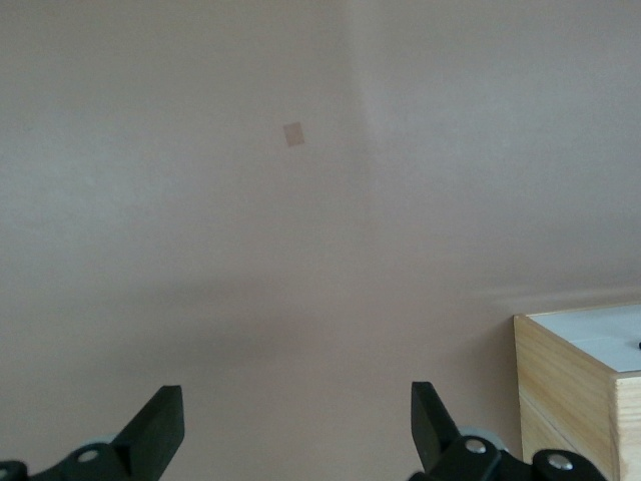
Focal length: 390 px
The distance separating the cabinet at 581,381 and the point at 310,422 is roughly 14.2 inches.
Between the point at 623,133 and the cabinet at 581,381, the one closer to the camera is the cabinet at 581,381.
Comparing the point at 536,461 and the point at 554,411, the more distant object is the point at 554,411.
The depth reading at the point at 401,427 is 22.6 inches.
